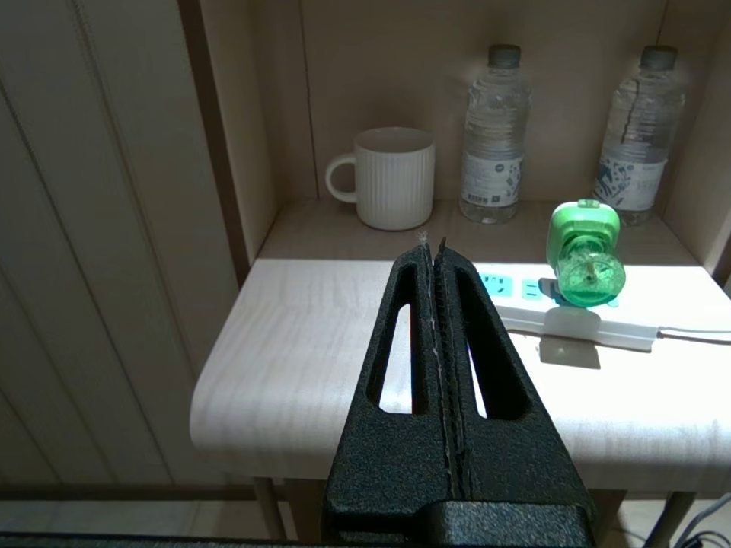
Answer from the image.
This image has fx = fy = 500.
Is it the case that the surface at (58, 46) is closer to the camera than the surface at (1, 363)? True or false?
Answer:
True
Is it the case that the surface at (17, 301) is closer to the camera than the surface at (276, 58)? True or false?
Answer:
False
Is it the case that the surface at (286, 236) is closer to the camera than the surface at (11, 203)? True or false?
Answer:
True
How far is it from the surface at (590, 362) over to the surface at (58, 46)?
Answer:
Close to 681mm.
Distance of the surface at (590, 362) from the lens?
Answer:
Roughly 381mm.
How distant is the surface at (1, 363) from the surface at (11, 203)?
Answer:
roughly 371mm
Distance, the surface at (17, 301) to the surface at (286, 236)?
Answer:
Best guess: 575mm.
